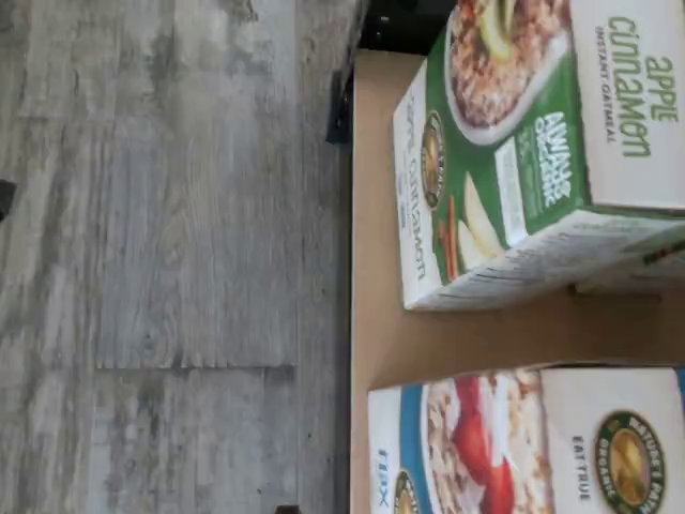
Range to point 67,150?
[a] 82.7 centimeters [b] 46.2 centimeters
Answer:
[b]
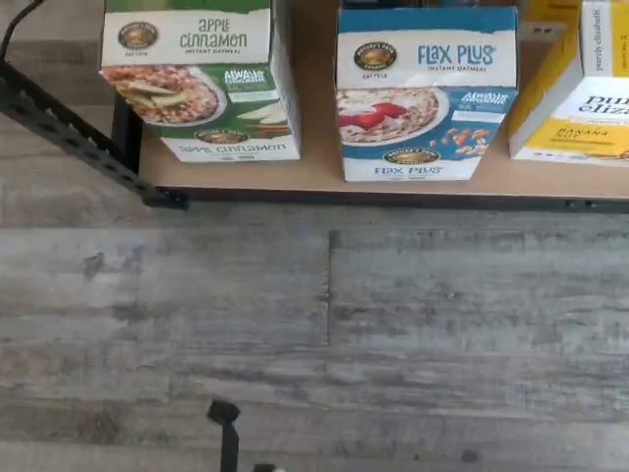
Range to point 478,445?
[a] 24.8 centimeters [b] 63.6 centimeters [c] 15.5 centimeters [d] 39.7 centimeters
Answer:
[b]
